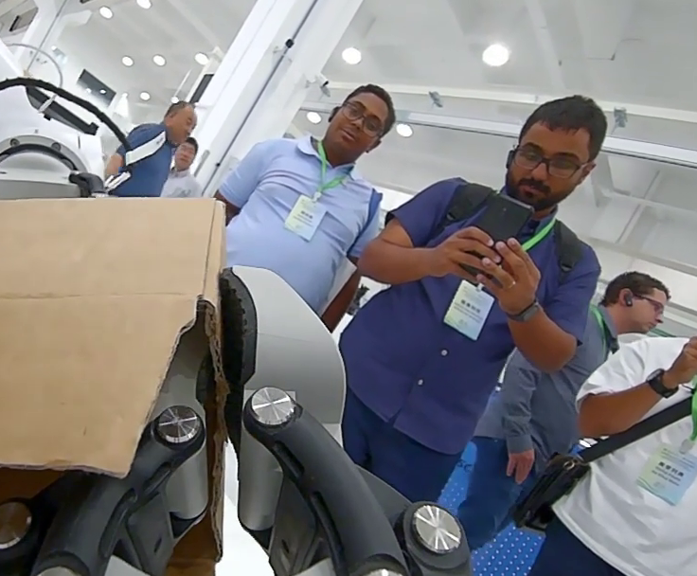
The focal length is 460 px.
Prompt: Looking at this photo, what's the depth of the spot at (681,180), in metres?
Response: 4.19

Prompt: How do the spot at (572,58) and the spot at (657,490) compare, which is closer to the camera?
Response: spot at (657,490)

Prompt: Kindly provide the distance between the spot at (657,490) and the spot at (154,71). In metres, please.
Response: 6.33

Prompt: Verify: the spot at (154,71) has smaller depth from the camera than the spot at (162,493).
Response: no

